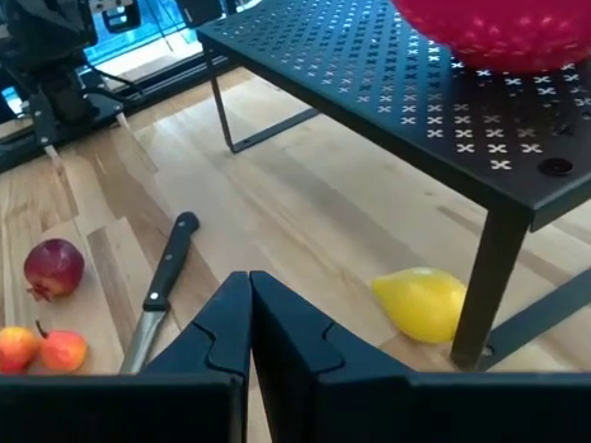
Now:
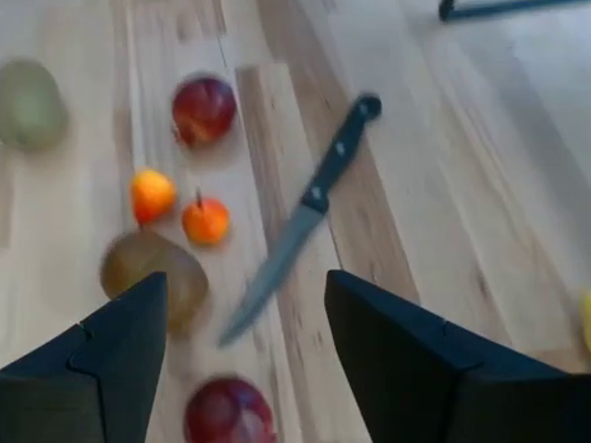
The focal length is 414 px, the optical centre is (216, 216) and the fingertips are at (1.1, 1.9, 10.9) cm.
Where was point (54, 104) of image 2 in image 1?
out of view
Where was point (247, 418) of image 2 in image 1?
out of view
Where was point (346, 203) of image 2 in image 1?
[185, 296]
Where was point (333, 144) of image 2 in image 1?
[163, 256]
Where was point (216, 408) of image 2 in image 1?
out of view
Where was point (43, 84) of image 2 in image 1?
out of view
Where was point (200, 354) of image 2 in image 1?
out of view
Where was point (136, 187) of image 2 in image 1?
out of view
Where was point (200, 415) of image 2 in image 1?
out of view
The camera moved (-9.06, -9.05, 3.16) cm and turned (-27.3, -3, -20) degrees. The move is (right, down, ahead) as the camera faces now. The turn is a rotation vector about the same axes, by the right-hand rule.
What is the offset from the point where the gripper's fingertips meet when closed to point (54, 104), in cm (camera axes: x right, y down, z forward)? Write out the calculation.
Same point in image 1: out of view, so can't triangulate
Depth by eye ≈ 31.1 cm
Right of the camera ≈ -12.3 cm
Down from the camera ≈ -8.5 cm
Offset = (right, down, depth) - fingertips = (-12.3, -8.5, 31.1) - (1.1, 1.9, 10.9) = (-13.4, -10.4, 20.2) cm
Between the fingers? no
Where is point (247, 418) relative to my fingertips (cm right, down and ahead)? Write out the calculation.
Same point in image 1: out of view, so can't triangulate
Depth by eye ≈ 21.1 cm
Right of the camera = (x - centre x) × depth / focal length = (247 - 216) × 21.1 / 414 = 1.6 cm
Down from the camera = (y - centre y) × depth / focal length = (418 - 216) × 21.1 / 414 = 10.3 cm
Offset = (right, down, depth) - fingertips = (1.6, 10.3, 21.1) - (1.1, 1.9, 10.9) = (0.5, 8.4, 10.2) cm
Between the fingers? no
